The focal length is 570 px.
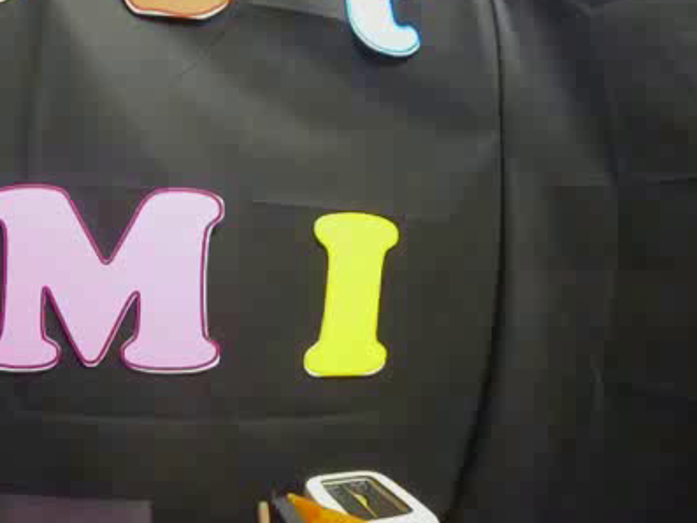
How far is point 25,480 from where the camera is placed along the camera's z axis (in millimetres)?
716

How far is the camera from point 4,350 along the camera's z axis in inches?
28.34

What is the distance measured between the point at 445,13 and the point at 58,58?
0.846 metres

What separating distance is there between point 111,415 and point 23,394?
140 millimetres

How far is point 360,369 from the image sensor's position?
100.3 centimetres

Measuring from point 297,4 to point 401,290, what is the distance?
2.106ft

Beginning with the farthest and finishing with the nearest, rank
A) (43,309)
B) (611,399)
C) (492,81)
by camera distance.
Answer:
(492,81)
(611,399)
(43,309)

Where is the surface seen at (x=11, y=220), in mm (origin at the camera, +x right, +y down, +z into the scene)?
(-487, -73, 736)

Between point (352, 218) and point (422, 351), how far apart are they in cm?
31.1

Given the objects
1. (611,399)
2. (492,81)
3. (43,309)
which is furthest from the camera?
(492,81)

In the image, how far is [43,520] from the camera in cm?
47.9

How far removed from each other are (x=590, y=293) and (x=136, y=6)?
3.366ft

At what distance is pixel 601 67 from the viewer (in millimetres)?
1096

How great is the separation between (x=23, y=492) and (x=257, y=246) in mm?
588

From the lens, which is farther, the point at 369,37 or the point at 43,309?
the point at 369,37

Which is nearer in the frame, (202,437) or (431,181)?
(202,437)

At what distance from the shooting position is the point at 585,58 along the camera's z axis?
112.0cm

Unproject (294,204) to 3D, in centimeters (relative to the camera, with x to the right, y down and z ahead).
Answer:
(-8.9, -10.9, 95.9)

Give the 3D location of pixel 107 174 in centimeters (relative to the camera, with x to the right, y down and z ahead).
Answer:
(-36.0, -15.6, 81.2)

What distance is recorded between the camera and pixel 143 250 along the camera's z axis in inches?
32.70

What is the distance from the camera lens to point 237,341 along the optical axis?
2.935ft

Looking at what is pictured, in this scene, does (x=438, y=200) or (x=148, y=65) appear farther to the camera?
(x=438, y=200)

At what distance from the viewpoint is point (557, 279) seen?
111.4cm
